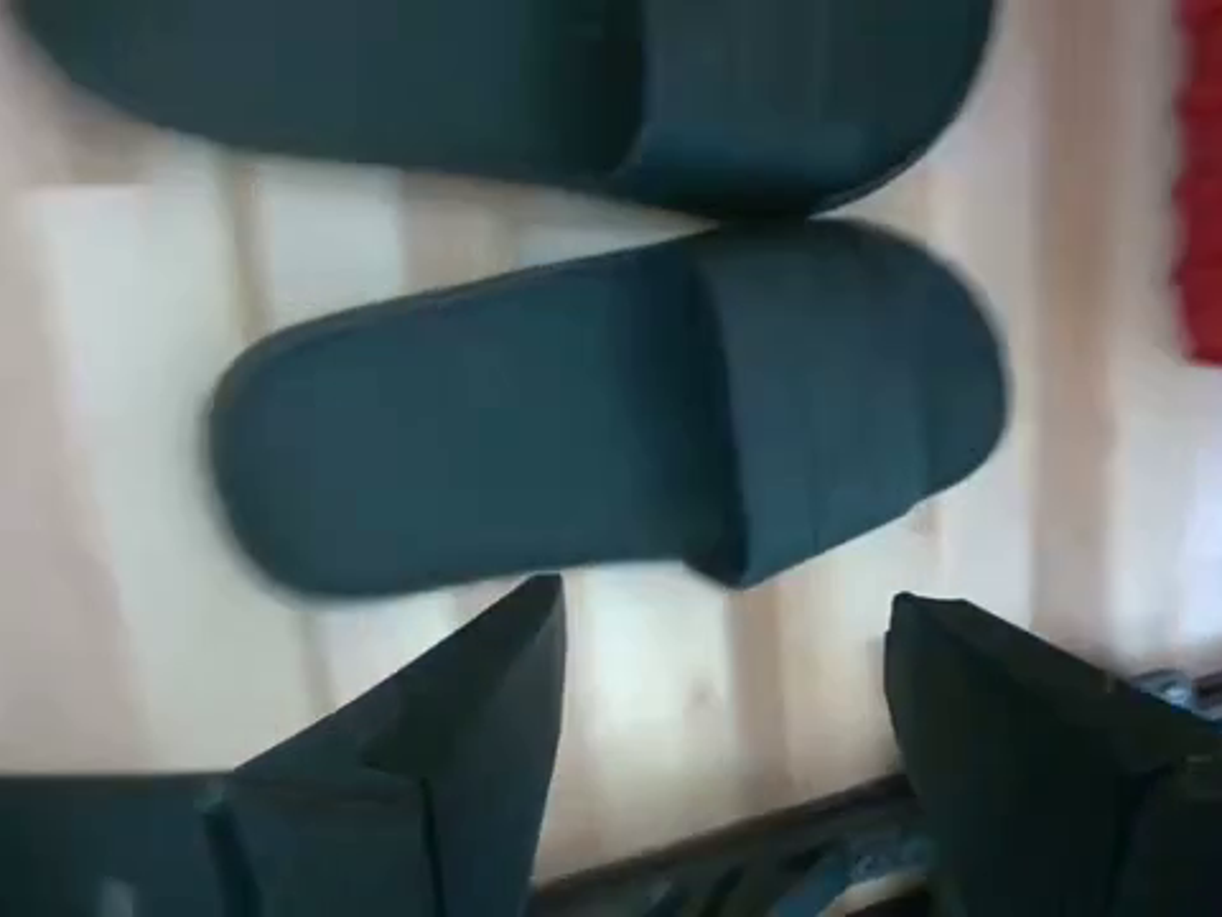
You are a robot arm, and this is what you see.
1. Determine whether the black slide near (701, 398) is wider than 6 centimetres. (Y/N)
Y
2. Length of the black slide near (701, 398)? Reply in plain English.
23.4 centimetres, roughly.
